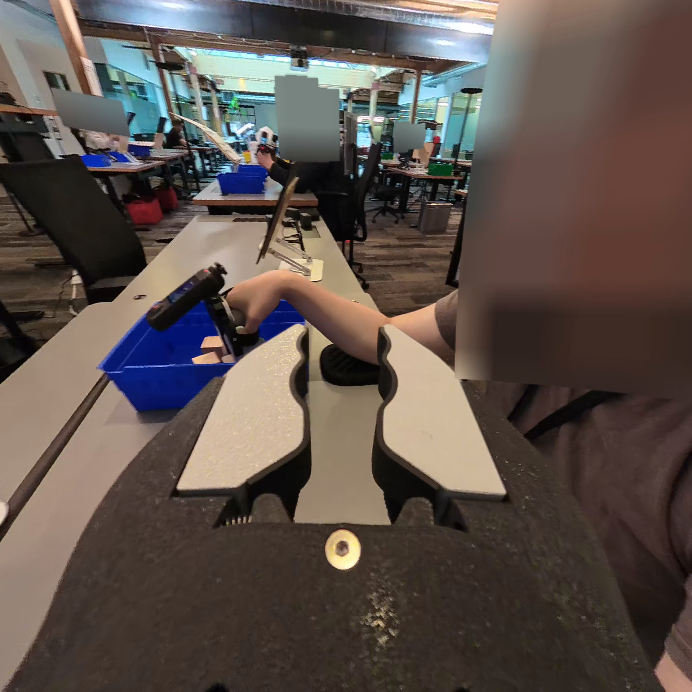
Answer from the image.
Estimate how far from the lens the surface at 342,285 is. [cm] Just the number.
101.5
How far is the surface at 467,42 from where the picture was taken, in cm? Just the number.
492.3
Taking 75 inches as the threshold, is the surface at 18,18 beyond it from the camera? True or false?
True
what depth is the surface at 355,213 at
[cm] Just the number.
215.8
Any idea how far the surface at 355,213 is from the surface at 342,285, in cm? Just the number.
138.2
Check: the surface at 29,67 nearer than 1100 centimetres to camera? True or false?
True
